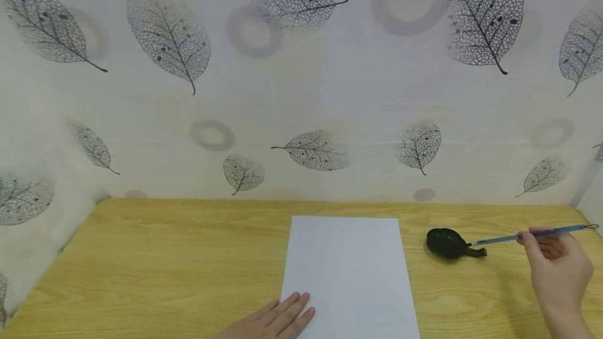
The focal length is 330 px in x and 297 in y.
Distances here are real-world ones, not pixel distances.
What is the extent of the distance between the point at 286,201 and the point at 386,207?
20.3 cm

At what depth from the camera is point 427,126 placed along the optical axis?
1.763 feet

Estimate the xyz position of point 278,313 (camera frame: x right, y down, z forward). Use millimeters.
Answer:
(-32, 234, 491)

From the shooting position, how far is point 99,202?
696 mm

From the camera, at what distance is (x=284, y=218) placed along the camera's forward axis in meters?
0.652

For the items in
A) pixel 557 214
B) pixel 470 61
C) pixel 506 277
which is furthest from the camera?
pixel 557 214

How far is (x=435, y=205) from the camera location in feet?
2.170

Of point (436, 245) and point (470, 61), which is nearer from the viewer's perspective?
point (470, 61)

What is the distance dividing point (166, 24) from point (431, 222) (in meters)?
0.572

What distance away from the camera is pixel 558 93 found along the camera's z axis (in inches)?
18.76

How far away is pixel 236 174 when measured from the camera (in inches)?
25.39

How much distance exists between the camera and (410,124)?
1.766 feet

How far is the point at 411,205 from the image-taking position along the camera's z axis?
2.175ft

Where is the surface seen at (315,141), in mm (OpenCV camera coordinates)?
(25, -55, 575)

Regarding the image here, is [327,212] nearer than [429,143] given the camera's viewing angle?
No

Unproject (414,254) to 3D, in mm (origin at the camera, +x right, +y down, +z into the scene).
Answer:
(200, 168, 570)

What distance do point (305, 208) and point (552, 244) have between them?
0.419 meters

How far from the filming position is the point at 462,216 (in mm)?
643

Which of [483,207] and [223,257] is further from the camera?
[483,207]

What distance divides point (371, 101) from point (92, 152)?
0.503 meters

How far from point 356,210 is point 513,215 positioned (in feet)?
1.060

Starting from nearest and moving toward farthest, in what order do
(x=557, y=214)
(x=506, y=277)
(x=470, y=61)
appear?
(x=470, y=61)
(x=506, y=277)
(x=557, y=214)

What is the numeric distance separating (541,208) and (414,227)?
0.283 meters
